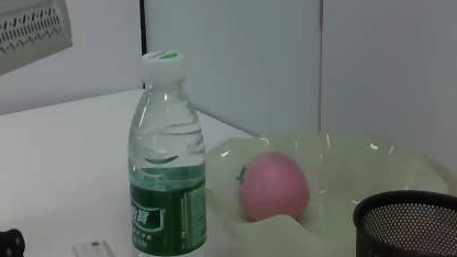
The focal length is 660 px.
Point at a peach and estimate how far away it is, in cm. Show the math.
Position in the image: (272, 188)
Edge pixels: (239, 188), (307, 183)
Size in the image = √((307 − 239)² + (188 − 183)²) = 68 px
Real size ≈ 6.1 cm
Distance = focal length × real size ÷ size in the image = 660 × 6.1 ÷ 68 = 59.2 cm
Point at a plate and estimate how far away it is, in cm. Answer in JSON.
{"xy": [385, 174], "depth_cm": 63.0}
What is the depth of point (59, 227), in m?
0.618
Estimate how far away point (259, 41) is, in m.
0.796
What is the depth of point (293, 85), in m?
0.754
